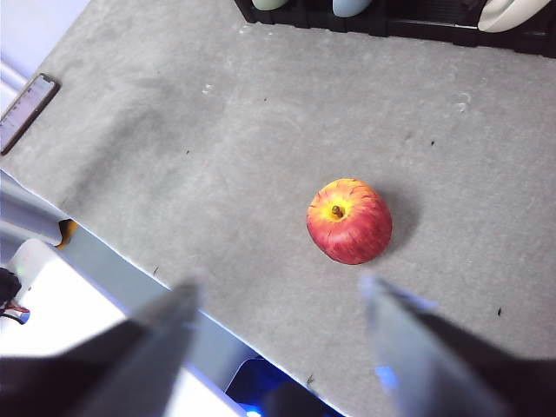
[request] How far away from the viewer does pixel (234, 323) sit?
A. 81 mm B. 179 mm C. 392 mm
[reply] C
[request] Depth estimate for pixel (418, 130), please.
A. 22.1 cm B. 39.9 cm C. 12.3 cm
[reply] B
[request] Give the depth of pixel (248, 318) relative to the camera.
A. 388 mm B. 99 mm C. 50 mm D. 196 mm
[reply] A
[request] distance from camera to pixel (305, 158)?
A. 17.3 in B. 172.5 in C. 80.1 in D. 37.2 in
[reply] A
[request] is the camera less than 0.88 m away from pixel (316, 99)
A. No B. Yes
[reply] B
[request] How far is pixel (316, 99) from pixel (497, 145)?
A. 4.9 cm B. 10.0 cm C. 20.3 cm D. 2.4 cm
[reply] C
